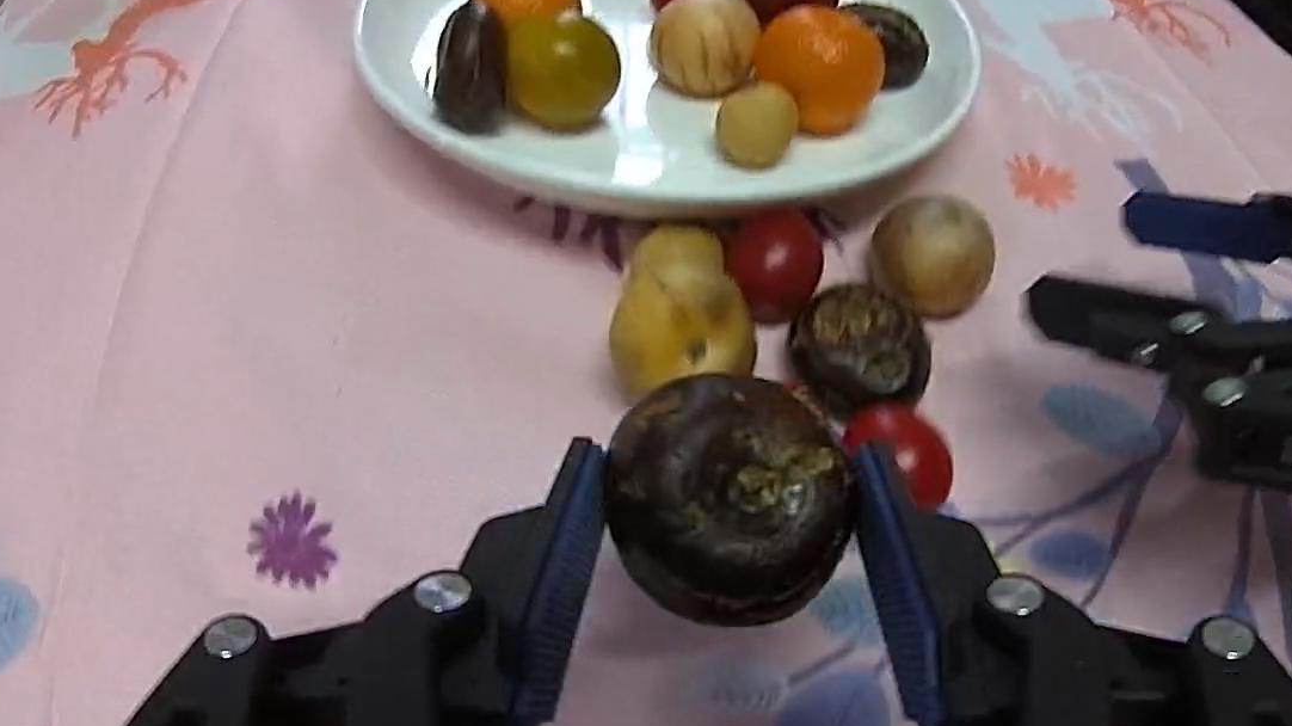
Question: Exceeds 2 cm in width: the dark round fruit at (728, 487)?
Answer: yes

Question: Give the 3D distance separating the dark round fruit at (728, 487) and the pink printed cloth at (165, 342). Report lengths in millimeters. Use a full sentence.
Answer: The straight-line distance between the dark round fruit at (728, 487) and the pink printed cloth at (165, 342) is 192 mm.

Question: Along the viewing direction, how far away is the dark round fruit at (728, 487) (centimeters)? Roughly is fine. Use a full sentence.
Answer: Seen from the camera, the dark round fruit at (728, 487) lies at a depth of 11 cm.

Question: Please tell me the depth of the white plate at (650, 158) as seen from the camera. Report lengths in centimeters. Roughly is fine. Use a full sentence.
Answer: In camera coordinates, the white plate at (650, 158) has a depth of 25 cm.

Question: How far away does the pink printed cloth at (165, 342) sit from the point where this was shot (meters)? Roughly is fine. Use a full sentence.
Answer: The pink printed cloth at (165, 342) is at a depth of 0.18 m.

